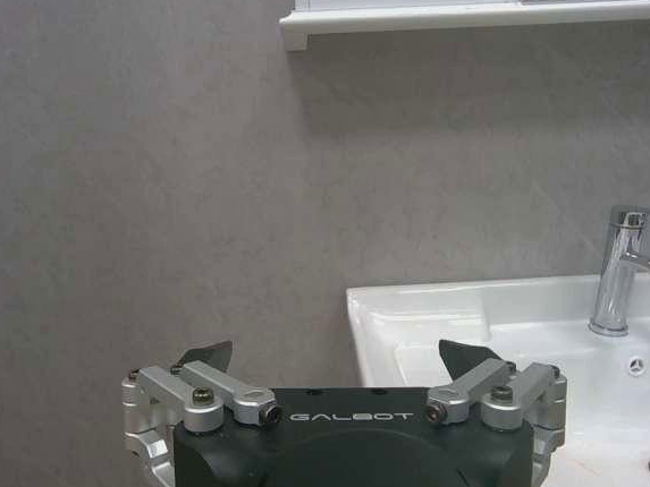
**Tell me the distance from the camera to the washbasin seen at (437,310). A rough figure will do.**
The washbasin seen at (437,310) is at a depth of 699 mm.

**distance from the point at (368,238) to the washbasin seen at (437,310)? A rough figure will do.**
The point at (368,238) and the washbasin seen at (437,310) sit about 156 mm from each other.

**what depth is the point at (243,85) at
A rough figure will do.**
The point at (243,85) has a depth from the camera of 657 mm.

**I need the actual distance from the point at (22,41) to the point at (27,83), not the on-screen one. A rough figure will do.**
In the real scene, the point at (22,41) and the point at (27,83) are separated by 58 mm, point to point.

